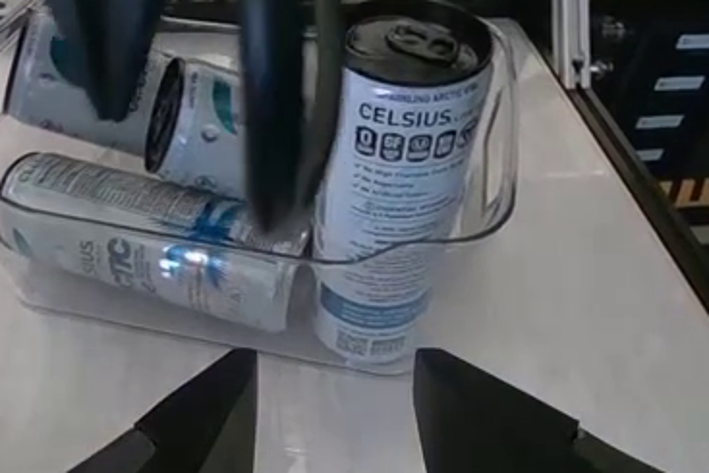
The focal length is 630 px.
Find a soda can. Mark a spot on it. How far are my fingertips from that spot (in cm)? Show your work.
Where the fingertips would meet: at (346, 379), depth ≈ 11.0 cm
Soda can: at (196, 155), depth ≈ 28.1 cm
Forward = object depth − fingertip depth = 28.1 − 11.0 = 17.1 cm
Right of the fingertips ≈ -5.1 cm
Down from the fingertips ≈ -7.0 cm
Total distance = √(forward² + right² + down²) = √(17.1² + (-5.1)² + (-7.0)²) = 19.2 cm
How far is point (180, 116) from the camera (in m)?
0.275
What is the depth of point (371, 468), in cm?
27.9
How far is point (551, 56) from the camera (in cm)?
50.7
